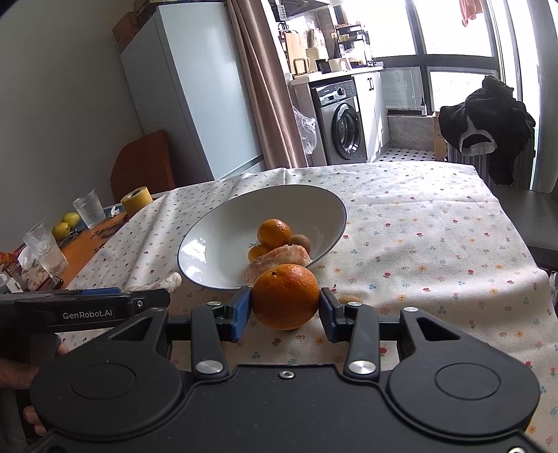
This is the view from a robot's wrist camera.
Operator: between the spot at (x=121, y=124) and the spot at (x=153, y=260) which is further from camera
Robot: the spot at (x=121, y=124)
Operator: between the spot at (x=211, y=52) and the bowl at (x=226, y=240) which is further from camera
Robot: the spot at (x=211, y=52)
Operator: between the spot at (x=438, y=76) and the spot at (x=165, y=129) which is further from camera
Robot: the spot at (x=438, y=76)
